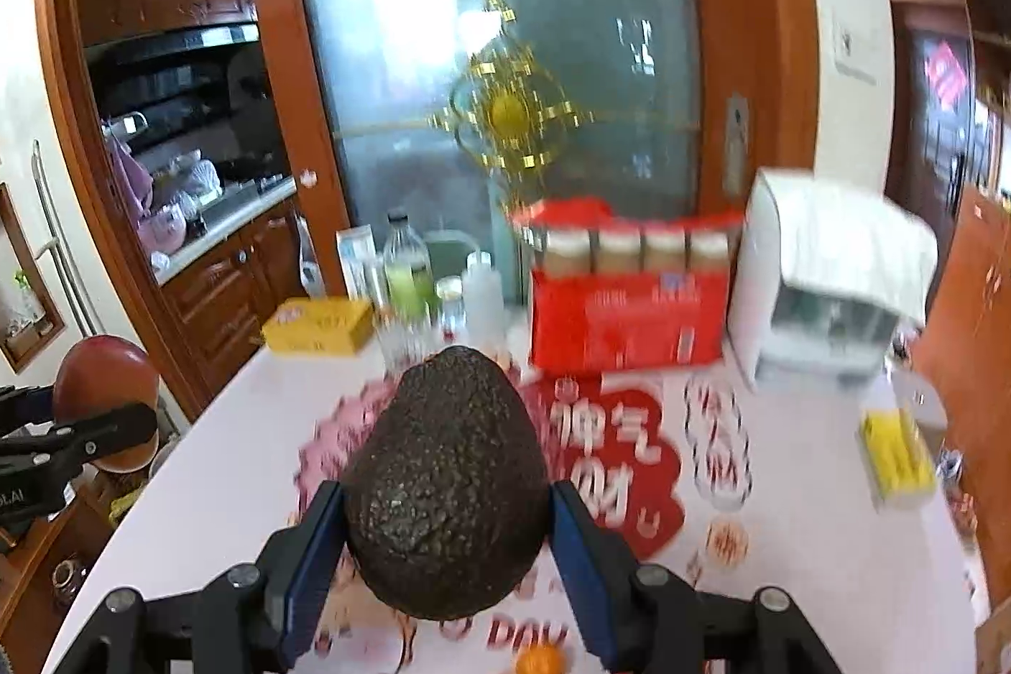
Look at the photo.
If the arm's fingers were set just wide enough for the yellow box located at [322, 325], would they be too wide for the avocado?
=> yes
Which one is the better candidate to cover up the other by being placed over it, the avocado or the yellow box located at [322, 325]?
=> the yellow box
